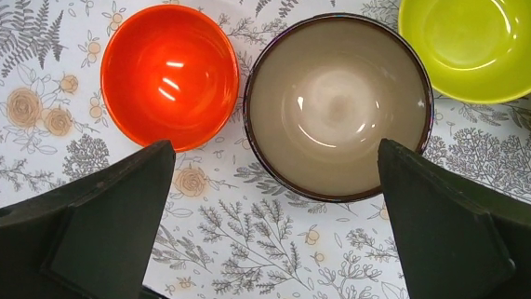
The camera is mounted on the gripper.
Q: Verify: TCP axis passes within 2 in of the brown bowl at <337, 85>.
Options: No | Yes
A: No
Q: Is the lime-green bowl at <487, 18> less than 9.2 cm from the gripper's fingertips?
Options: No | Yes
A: No
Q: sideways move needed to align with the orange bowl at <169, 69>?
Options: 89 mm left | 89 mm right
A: 89 mm left
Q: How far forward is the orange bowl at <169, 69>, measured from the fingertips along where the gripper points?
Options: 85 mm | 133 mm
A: 133 mm
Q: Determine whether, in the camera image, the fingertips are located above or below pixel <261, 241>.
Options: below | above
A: above
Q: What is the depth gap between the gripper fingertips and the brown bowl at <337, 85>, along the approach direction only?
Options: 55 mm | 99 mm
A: 99 mm
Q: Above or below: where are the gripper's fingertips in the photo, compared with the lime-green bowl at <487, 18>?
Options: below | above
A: below
